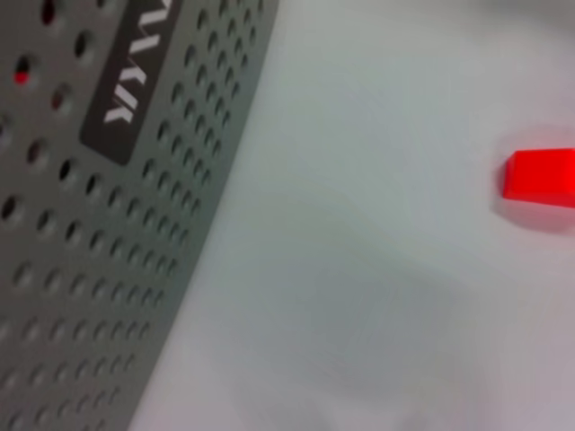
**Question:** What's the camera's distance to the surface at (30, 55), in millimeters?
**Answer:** Approx. 83 millimeters.

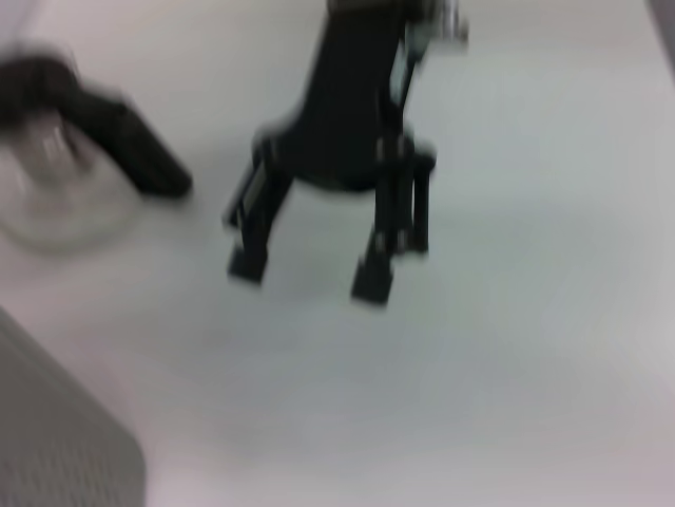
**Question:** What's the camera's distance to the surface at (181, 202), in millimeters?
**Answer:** Approx. 471 millimeters.

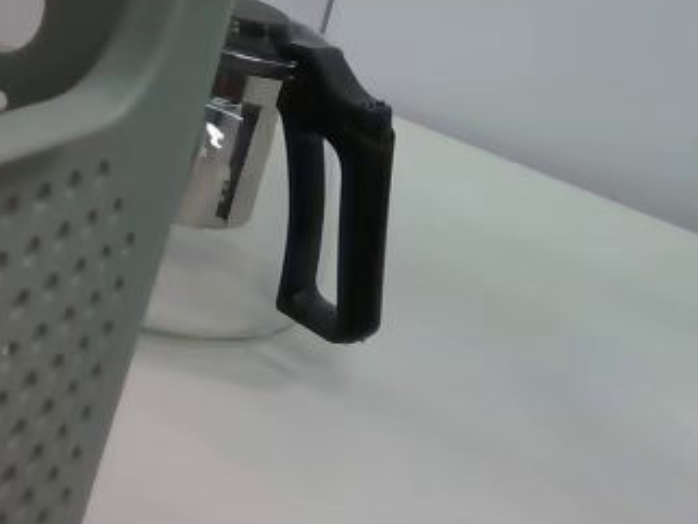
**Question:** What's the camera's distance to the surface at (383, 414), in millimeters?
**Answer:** Approx. 499 millimeters.

